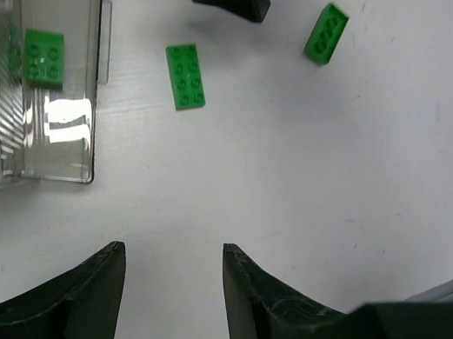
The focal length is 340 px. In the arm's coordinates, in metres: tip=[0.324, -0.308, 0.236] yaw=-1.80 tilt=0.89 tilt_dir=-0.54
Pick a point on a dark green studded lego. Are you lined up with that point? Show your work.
Dark green studded lego: pixel (43, 56)
Where the gripper would land if it went straight down: (108, 218)
Offset right in the picture ≈ -0.059 m
Offset up in the picture ≈ 0.146 m
Picture right, in the arm's axes = (cos(yaw), sin(yaw)) = (cos(-1.80), sin(-1.80)) = (-0.227, -0.974)
Picture up, in the arm's axes = (-sin(yaw), cos(yaw)) = (0.974, -0.227)
Move = offset right · picture right + offset up · picture up = -0.059 · (-0.227, -0.974) + 0.146 · (0.974, -0.227) = (0.156, 0.024) m
Target = tip + move = (0.324, -0.308) + (0.156, 0.024) = (0.480, -0.284) m
Length of the move = √(0.156² + 0.024²) = 0.158 m
Lined up (within 0.02 m)? 0.158 ≥ 0.02, so no
